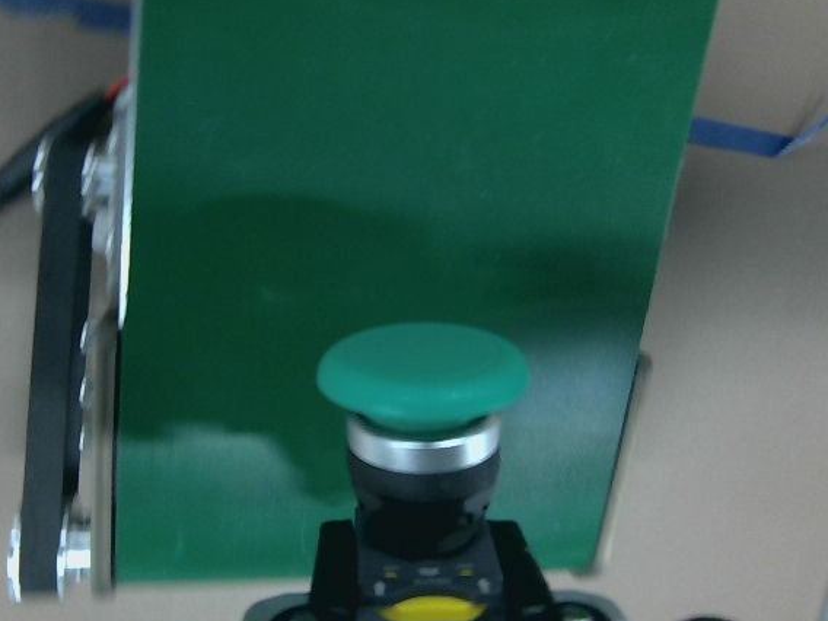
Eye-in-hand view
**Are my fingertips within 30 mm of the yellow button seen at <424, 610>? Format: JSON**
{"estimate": false}

